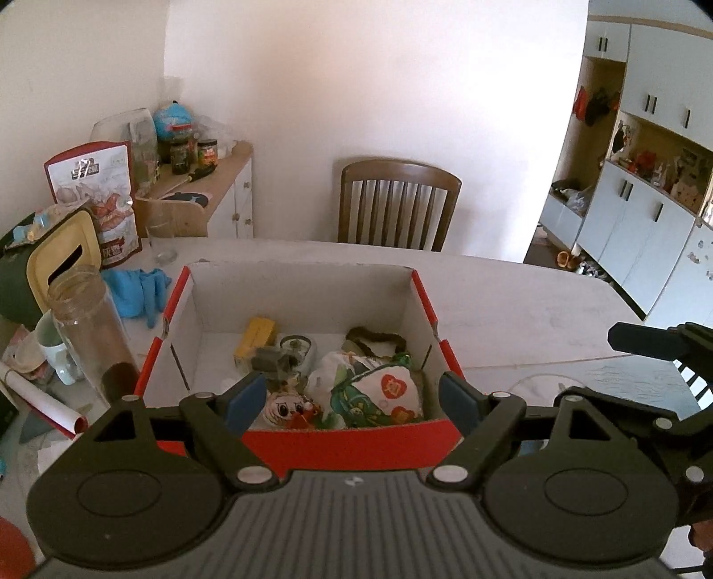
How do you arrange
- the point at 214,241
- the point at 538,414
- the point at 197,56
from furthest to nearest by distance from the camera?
the point at 197,56 → the point at 214,241 → the point at 538,414

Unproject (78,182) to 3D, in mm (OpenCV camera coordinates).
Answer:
(-459, -192, 392)

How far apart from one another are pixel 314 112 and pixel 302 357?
97.5cm

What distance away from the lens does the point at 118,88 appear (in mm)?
606

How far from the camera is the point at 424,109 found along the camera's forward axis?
3.460 ft

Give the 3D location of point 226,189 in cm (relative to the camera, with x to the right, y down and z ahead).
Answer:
(-31.8, -26.9, 76.9)

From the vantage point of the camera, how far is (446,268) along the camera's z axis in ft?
2.03

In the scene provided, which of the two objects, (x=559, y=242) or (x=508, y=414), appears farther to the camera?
(x=559, y=242)

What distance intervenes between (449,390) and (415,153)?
3.921 feet

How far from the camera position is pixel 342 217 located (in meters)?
1.17

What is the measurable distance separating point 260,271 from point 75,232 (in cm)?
33.1

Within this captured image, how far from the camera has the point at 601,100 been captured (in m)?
1.99

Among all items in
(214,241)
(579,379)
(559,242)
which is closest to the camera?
(579,379)

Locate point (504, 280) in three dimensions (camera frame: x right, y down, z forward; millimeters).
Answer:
(301, -32, 615)

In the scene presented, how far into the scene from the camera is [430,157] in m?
1.17

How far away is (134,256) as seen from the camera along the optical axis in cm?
53.4

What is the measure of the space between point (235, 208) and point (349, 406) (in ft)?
2.60

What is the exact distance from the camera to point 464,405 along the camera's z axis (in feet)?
0.39

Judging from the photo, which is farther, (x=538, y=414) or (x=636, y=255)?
(x=636, y=255)

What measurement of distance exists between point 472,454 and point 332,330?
38.1 cm

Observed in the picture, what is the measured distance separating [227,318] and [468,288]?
40.7 centimetres

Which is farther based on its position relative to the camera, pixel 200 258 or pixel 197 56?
pixel 197 56

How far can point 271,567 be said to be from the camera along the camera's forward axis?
0.112ft
